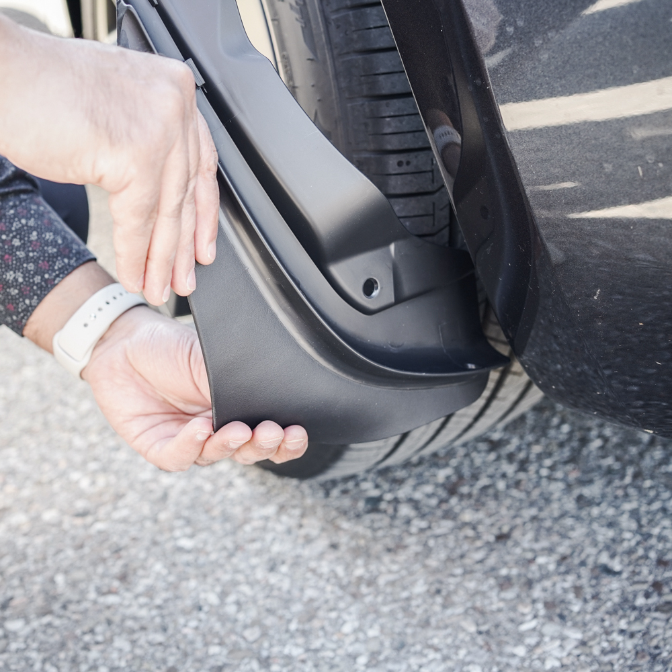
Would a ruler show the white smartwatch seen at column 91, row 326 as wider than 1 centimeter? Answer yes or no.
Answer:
yes
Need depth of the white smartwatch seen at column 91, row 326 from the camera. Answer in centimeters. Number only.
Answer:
60.3
